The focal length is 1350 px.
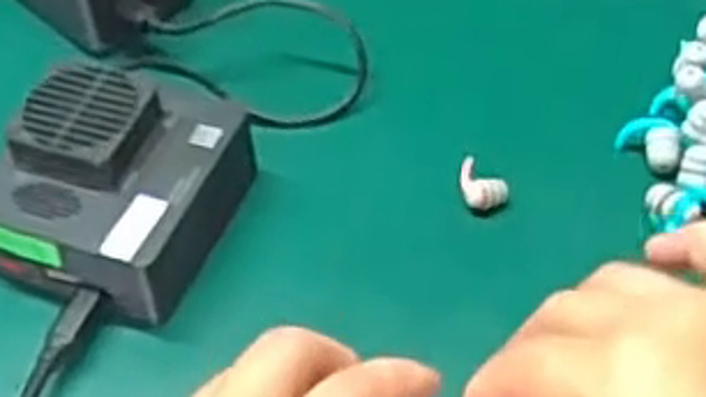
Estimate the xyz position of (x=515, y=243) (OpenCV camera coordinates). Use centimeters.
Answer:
(6.2, 1.7, 50.8)

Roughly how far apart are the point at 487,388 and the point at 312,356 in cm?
5.3

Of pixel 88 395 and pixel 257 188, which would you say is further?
pixel 257 188

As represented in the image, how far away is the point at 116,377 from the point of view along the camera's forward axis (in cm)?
45.1

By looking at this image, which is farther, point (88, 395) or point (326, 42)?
point (326, 42)

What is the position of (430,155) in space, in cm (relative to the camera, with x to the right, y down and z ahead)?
(3.0, -1.6, 52.2)

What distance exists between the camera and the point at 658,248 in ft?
1.286

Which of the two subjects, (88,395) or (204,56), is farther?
(204,56)

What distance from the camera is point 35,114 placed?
18.00 inches

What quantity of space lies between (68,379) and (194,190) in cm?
7.4

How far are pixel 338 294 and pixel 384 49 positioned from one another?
4.52 inches

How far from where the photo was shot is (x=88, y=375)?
44.7 centimetres

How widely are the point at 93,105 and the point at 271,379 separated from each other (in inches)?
5.35

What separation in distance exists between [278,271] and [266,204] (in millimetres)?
26

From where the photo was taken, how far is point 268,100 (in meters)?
0.517

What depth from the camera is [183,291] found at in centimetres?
46.5

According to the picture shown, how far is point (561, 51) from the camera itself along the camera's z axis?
1.798 feet

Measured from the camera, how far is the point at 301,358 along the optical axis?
0.379 m

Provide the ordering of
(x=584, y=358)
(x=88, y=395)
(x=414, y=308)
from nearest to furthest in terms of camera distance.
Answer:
(x=584, y=358), (x=88, y=395), (x=414, y=308)

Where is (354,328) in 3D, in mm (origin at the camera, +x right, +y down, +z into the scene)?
(1, 47, 487)

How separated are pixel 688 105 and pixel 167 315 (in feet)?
0.676

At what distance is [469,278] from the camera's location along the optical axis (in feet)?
1.649

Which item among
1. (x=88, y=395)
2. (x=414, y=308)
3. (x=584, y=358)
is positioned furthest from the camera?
(x=414, y=308)
